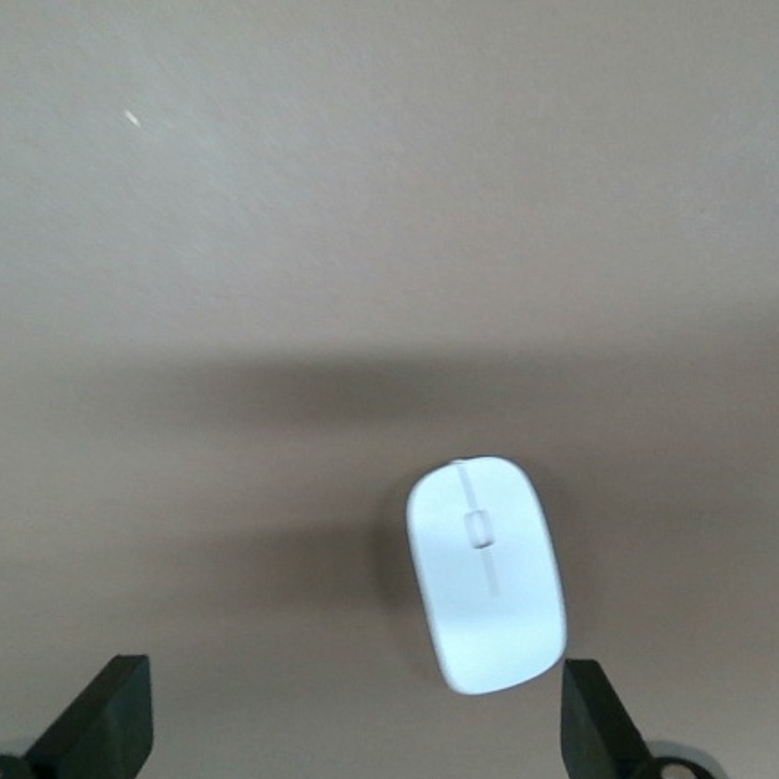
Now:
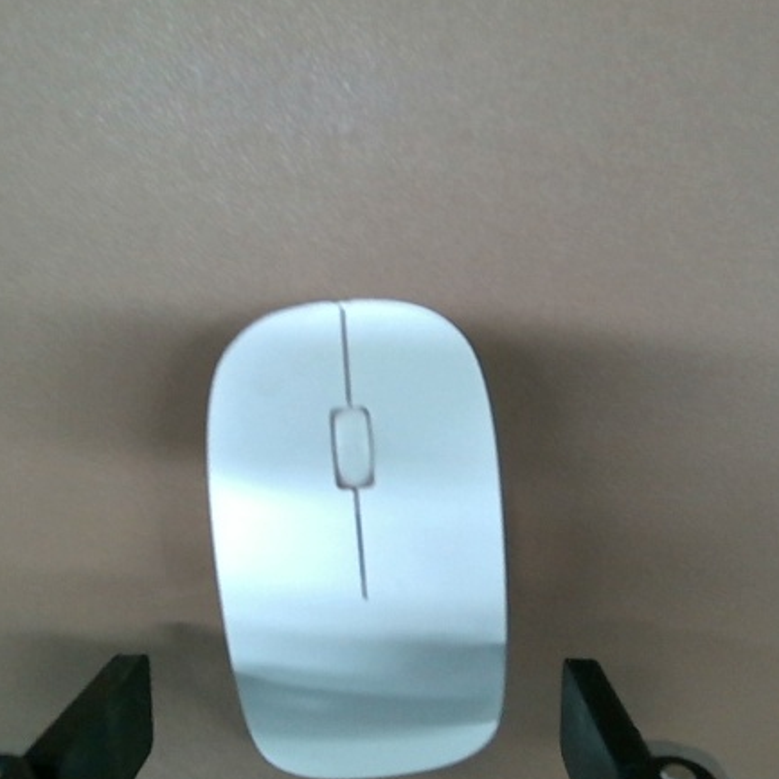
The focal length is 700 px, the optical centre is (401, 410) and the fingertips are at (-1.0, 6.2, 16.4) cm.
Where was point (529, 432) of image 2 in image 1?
[557, 507]
